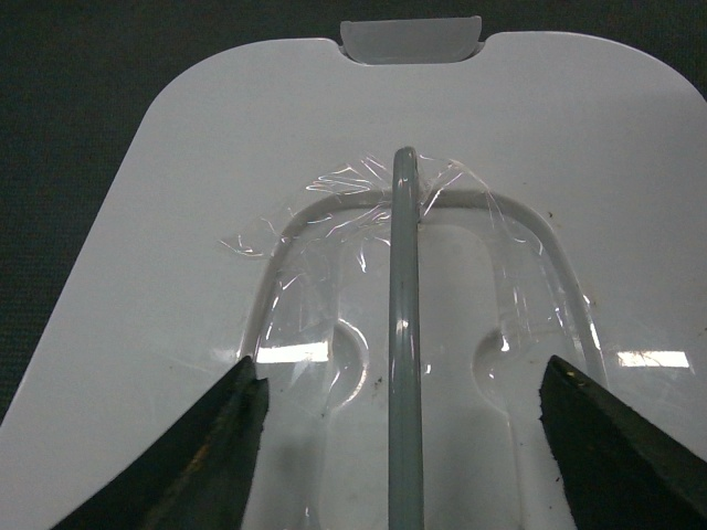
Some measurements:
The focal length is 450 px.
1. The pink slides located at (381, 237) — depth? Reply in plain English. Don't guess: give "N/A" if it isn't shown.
N/A
2. i need the depth for the spot at (283, 94)
Reply in plain English.
The depth of the spot at (283, 94) is 0.194 m.
3. Find the depth of the spot at (667, 437). Reply in plain English.
From where the picture was taken, the spot at (667, 437) is about 0.073 m away.
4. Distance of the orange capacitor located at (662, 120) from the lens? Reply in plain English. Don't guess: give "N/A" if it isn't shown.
N/A
